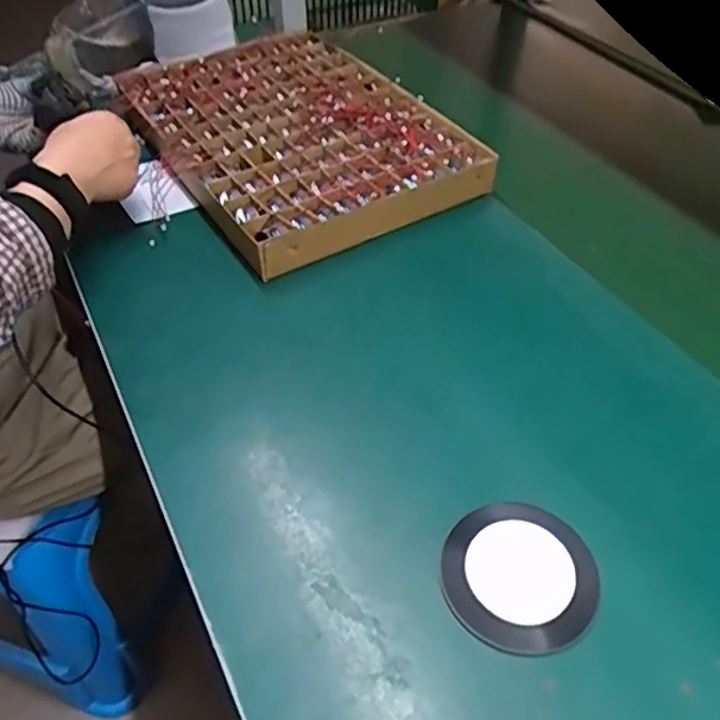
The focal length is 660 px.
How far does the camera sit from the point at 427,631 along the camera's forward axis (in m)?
0.416

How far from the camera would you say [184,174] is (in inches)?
27.98

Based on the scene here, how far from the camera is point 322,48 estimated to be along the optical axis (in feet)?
3.097

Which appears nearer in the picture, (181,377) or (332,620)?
(332,620)

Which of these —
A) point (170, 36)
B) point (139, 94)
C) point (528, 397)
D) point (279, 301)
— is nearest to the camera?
point (528, 397)

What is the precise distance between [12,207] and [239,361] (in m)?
0.223

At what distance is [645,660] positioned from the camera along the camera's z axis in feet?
1.335

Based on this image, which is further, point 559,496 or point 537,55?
point 537,55

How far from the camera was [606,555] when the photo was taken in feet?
1.547

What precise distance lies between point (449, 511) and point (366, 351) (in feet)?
0.519

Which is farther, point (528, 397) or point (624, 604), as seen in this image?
point (528, 397)

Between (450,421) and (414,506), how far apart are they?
0.083m

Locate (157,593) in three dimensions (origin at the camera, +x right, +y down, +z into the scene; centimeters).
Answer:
(-28.8, 33.2, 94.6)

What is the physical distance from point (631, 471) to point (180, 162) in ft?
1.789

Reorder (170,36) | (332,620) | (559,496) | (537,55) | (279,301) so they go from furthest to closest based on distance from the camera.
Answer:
(537,55), (170,36), (279,301), (559,496), (332,620)

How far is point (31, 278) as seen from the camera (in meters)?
0.554

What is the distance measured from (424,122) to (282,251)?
10.93 inches

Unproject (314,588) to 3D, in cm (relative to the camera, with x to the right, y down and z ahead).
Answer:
(-3.0, 15.0, 43.5)

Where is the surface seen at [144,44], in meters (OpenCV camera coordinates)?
(-0.341, -0.499, 1.051)

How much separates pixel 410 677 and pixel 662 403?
31.6cm

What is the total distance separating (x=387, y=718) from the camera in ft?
1.254

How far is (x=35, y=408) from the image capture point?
72.0cm

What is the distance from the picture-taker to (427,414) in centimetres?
53.1
